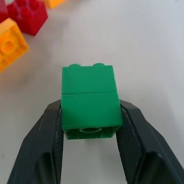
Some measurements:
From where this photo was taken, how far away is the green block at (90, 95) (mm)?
It's roughly 86 mm from the lens.
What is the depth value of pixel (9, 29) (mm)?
Approximately 118 mm.
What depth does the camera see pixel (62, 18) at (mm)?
Somewhere near 164 mm.
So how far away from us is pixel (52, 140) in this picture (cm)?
6.0 cm.
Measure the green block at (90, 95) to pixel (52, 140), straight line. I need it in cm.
Roughly 3.4 cm.
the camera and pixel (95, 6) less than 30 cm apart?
Yes.
